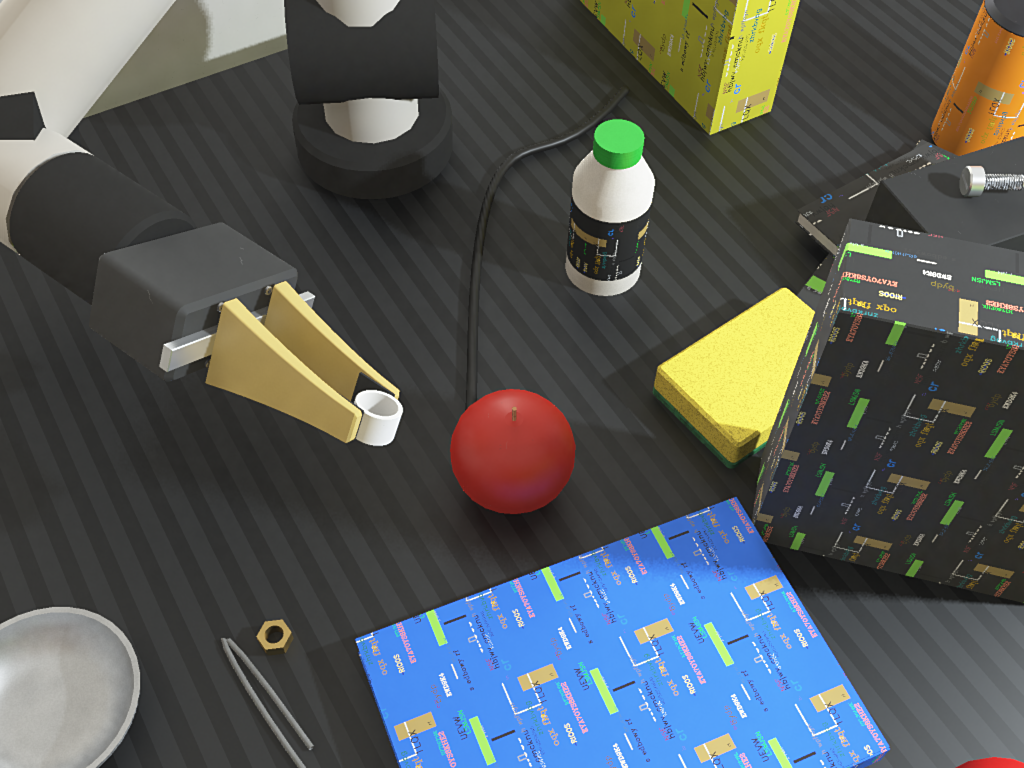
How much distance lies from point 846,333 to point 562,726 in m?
0.240

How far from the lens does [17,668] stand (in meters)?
0.593

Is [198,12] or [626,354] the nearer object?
[626,354]

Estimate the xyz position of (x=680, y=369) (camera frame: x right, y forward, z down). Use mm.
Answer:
(103, 691, -9)

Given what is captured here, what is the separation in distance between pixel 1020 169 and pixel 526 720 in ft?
1.543

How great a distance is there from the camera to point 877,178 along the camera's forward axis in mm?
800

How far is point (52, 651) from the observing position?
1.962ft

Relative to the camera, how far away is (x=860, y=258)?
0.505 metres

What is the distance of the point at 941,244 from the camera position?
1.678ft

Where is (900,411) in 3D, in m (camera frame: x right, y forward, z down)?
(0.182, 0.530, 0.013)

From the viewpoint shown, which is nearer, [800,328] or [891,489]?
[891,489]

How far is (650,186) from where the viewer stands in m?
0.702

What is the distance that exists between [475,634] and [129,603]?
0.634 ft

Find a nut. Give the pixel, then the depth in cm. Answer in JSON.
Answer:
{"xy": [271, 629], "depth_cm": 61.1}

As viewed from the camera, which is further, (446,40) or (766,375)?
(446,40)

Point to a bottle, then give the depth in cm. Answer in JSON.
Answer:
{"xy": [609, 211], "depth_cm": 69.6}

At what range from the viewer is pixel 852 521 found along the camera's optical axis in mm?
612

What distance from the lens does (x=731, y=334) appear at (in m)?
0.708

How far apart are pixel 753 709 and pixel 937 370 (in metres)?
0.198
